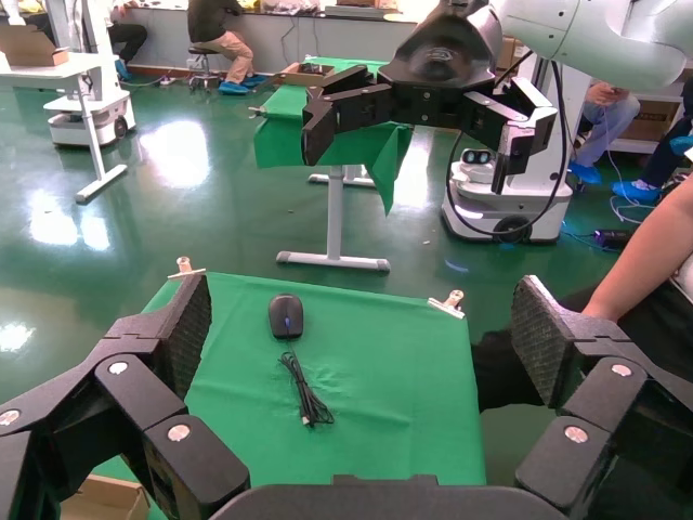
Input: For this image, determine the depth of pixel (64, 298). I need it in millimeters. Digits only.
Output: 2054
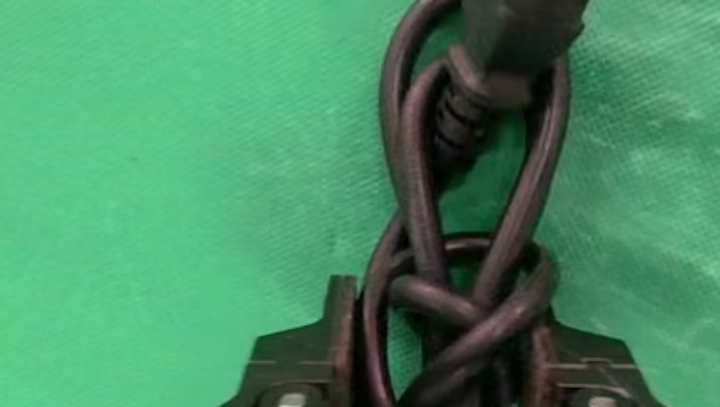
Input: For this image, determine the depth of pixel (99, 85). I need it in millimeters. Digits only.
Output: 181
